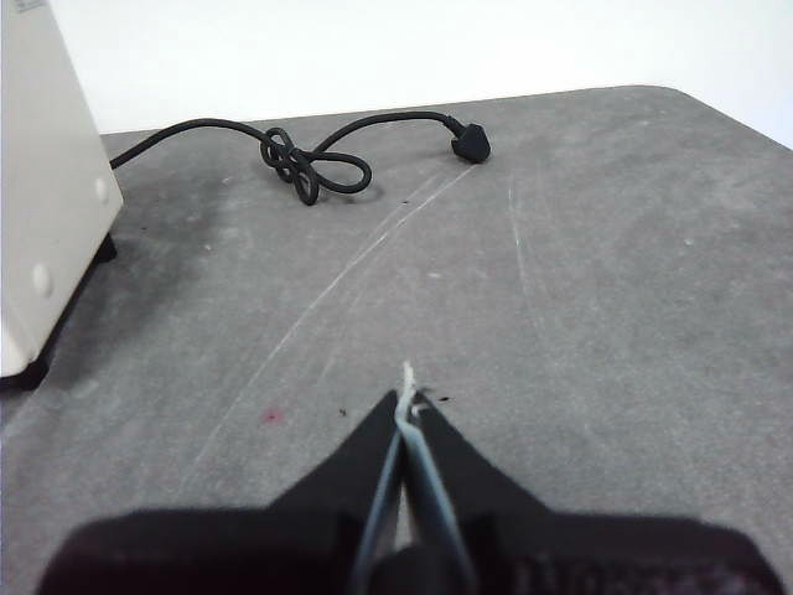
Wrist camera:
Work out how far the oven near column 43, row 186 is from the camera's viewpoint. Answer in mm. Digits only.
315
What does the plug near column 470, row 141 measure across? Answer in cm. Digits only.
3.2
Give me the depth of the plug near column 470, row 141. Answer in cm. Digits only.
52.8
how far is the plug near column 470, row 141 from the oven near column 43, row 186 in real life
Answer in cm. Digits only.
34.9
